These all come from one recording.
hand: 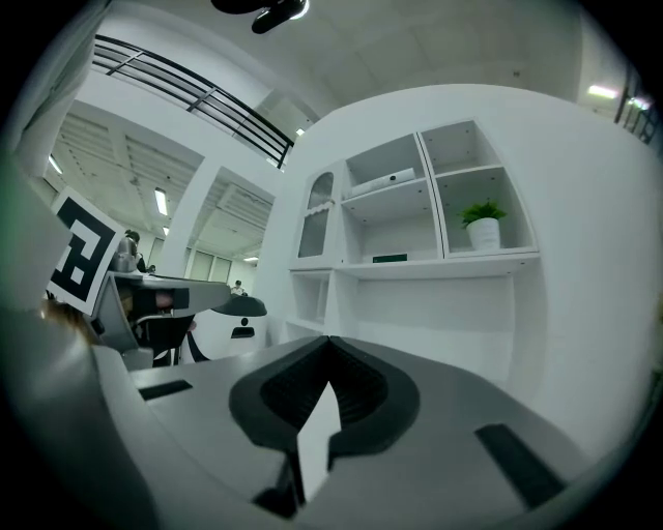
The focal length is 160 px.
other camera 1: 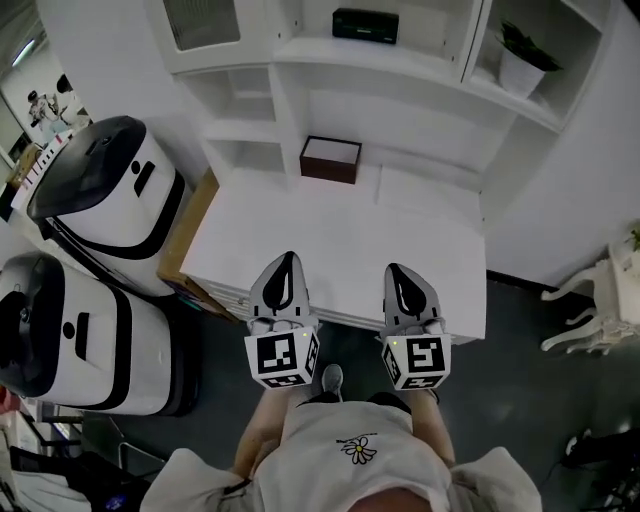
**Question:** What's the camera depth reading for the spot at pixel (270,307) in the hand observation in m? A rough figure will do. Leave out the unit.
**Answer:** 1.26

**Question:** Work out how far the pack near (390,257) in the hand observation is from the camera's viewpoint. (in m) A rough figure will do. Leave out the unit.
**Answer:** 0.70

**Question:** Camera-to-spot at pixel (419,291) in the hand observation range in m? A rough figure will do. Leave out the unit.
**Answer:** 0.62

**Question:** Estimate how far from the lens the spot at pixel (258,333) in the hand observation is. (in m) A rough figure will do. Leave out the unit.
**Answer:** 0.96

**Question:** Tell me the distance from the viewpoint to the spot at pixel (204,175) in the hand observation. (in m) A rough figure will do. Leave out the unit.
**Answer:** 1.24

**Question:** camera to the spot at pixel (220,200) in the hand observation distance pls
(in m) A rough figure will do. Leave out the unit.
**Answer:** 2.21

